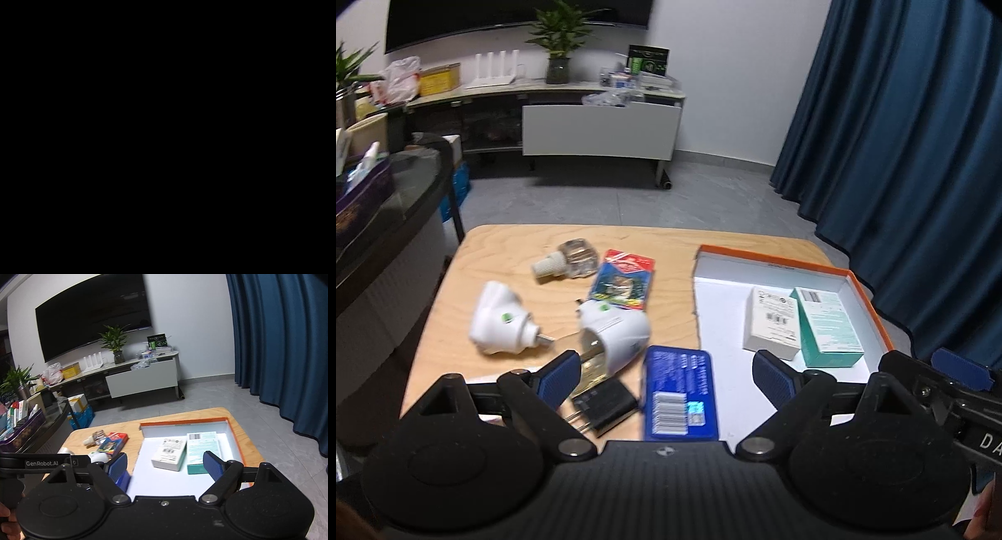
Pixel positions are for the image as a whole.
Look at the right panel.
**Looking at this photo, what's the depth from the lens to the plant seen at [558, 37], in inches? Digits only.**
35.3

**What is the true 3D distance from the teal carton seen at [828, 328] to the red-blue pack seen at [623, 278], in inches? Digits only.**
9.2

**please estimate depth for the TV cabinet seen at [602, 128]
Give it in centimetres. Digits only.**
104.9

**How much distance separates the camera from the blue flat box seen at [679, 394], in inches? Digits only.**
9.2

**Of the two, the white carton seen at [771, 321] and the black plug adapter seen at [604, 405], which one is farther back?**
white carton

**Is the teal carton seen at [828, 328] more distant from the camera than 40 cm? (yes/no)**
no

